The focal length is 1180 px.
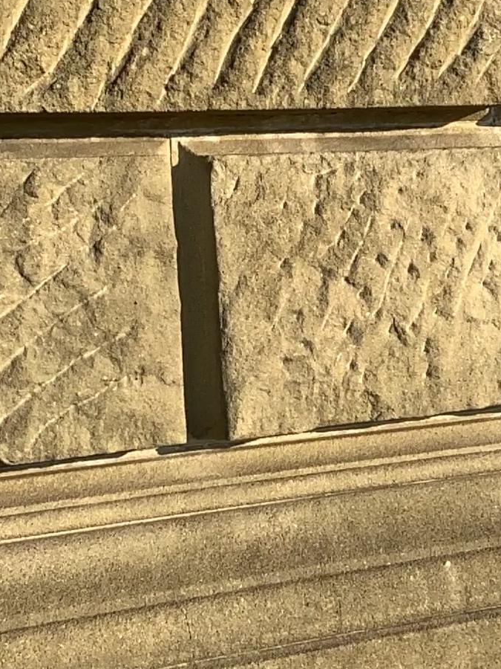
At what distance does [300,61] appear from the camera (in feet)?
5.93

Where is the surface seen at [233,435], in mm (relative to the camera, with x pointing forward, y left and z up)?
(1877, 28, -159)

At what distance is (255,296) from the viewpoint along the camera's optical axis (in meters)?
1.83

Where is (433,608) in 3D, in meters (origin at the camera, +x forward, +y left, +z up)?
(1.86, -0.29, -0.43)

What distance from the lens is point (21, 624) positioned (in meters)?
1.69

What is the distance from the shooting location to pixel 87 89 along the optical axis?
1702 millimetres

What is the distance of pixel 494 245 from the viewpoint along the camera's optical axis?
6.47 ft

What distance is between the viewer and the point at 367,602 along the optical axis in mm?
1831

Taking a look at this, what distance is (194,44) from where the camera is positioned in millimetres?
1750

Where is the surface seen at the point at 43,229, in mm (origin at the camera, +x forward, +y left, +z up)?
(1698, 297, 152)

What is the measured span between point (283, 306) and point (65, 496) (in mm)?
443

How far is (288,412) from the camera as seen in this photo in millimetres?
1866

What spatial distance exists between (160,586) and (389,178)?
727mm

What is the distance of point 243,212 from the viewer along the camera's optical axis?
1807 millimetres
